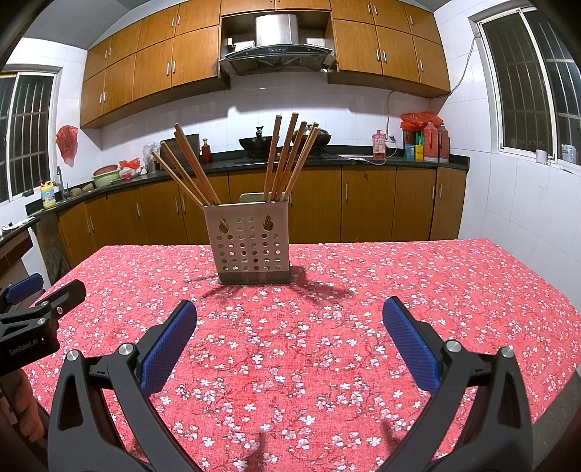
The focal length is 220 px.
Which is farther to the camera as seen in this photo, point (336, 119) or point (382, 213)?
point (336, 119)

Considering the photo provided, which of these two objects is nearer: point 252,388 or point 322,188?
point 252,388

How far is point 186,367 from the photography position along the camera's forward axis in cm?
21.0

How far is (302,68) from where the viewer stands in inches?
61.29

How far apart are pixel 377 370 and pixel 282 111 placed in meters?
2.019

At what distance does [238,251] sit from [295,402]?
0.802 ft

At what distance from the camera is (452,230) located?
161.7 centimetres

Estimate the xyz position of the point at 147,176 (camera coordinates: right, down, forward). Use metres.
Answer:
(-1.205, -0.505, 1.579)

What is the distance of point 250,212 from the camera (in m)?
0.329

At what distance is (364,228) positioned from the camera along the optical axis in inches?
62.59

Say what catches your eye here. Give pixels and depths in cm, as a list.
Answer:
- table [418, 276]: 37.1 cm
- perforated holder [251, 243]: 35.2 cm

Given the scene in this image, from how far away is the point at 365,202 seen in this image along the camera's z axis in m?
1.514

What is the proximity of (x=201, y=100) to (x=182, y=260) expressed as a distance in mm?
1903

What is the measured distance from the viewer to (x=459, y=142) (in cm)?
145.0

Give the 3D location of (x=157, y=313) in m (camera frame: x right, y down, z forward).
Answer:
(-0.210, 0.123, 0.294)

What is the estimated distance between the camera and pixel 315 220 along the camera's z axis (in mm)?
1560

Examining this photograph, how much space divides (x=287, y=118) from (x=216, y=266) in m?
1.806

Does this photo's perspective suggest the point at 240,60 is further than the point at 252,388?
Yes
